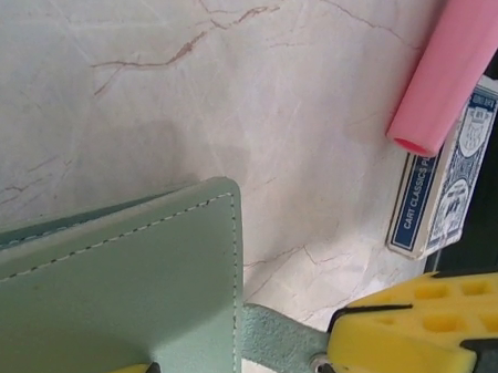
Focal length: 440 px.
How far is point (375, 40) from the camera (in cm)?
15.6
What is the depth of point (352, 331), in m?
0.119
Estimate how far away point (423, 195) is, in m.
0.208
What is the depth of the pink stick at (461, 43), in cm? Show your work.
Actual size ≈ 2.6 cm
Edge pixels: (434, 27), (490, 60)
Size in pixels = √((490 - 434)² + (60 - 27)²) = 65 px
Distance = focal length · actual size / size in pixels = 440 · 2.6 / 65 = 17.6 cm
